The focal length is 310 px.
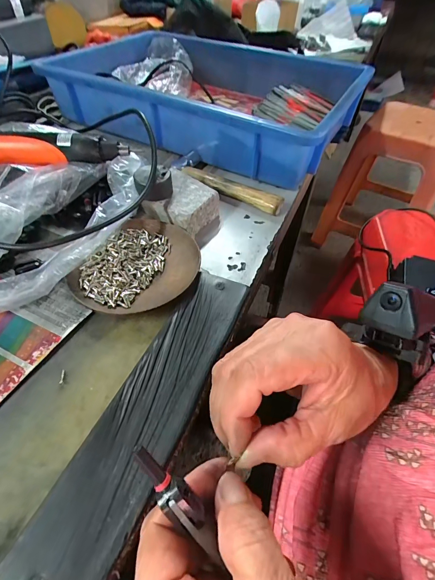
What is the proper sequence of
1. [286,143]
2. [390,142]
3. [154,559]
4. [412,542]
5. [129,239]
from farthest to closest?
1. [390,142]
2. [286,143]
3. [129,239]
4. [412,542]
5. [154,559]

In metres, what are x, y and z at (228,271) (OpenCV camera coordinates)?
(0.010, -0.018, 0.294)

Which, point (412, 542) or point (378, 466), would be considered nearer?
point (412, 542)

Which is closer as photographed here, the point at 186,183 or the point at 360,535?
the point at 360,535

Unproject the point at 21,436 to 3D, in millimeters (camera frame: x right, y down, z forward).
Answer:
(-124, 93, 194)

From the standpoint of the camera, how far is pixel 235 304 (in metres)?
0.252

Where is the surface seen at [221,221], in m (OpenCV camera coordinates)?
(0.004, -0.078, 0.348)

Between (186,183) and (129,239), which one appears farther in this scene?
(186,183)

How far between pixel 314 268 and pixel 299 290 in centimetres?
12.4

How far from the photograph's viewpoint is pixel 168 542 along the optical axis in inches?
4.88

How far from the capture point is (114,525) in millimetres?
160

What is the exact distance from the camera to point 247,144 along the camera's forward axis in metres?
0.362

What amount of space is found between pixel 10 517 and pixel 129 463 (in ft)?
0.217

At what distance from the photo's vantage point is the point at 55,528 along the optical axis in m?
0.158

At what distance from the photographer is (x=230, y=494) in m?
0.139

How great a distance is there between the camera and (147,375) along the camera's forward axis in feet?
0.698

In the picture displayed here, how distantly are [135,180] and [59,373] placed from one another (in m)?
0.193

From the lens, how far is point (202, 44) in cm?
58.1

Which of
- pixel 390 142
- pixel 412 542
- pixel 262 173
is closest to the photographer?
pixel 412 542

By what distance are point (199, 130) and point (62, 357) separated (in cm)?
30.9

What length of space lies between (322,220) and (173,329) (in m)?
1.234

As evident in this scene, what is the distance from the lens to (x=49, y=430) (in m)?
0.198

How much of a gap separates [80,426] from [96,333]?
0.070 metres
